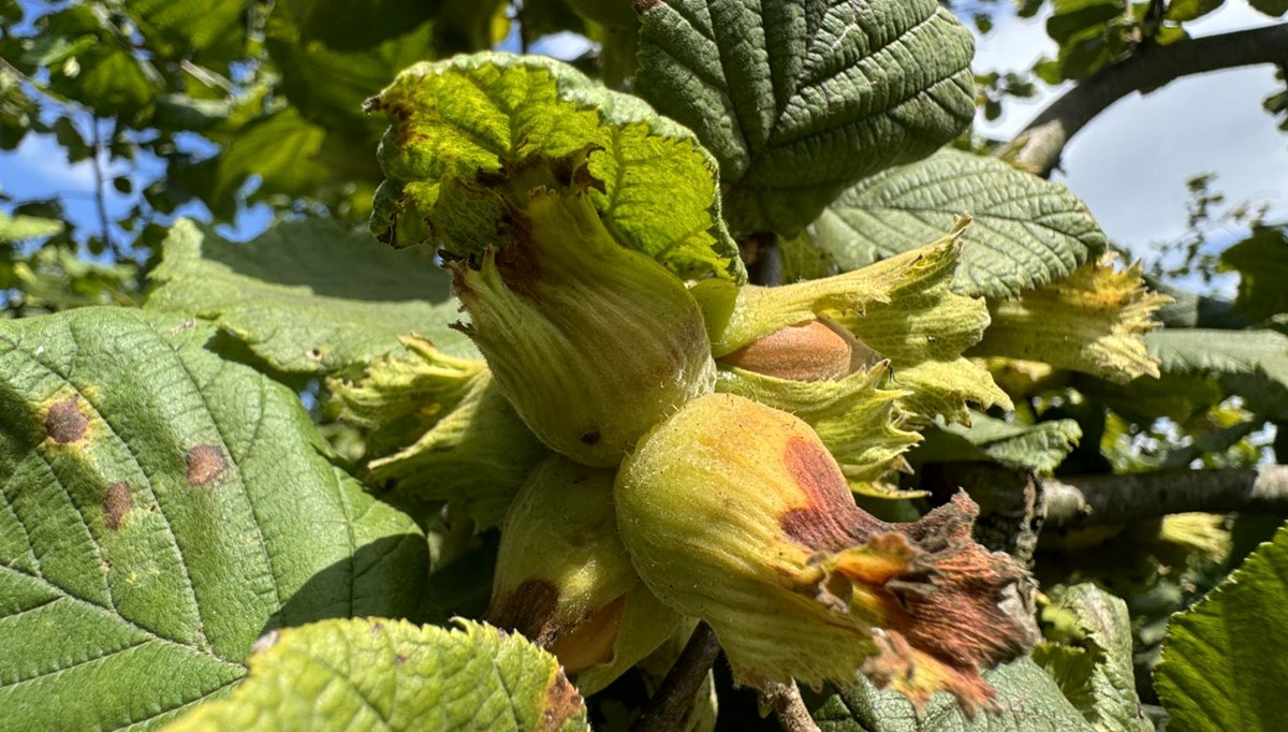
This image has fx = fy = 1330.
**Question:** Estimate the orange-tinged husk at (x=811, y=560)'s real width, not how big it looks in the image. In m, please.
**Answer:** 0.020 m

**Question:** Camera distance of the green leaf at (x=532, y=154), in m?
**Answer:** 0.135 m

**Question:** What's the real length of the orange-tinged husk at (x=811, y=560), longest dimension, in m?
**Answer:** 0.041 m

**Question:** The green leaf at (x=532, y=154) from the orange-tinged husk at (x=811, y=560), distance, in m?
**Answer:** 0.050 m

